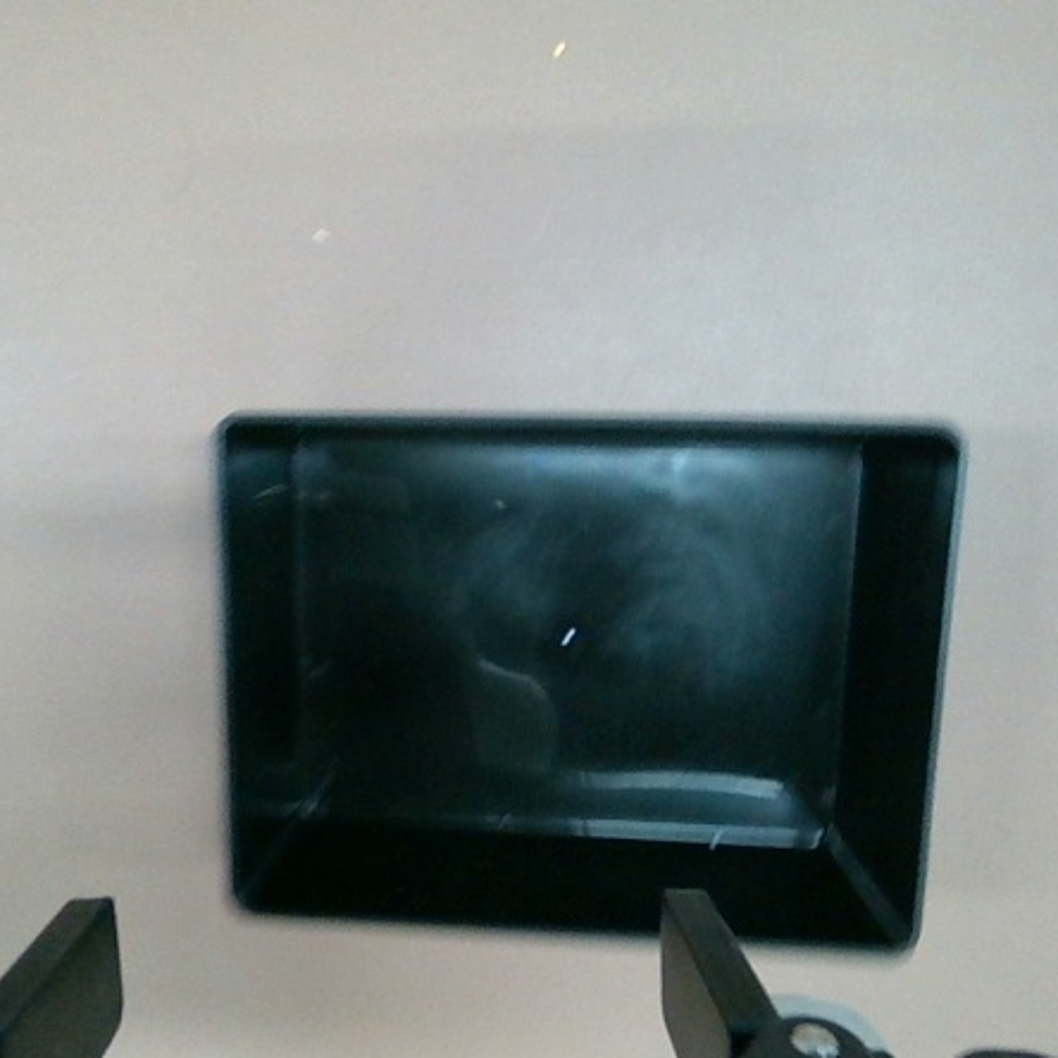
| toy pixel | not found |
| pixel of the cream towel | cream towel not visible |
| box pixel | (584,673) |
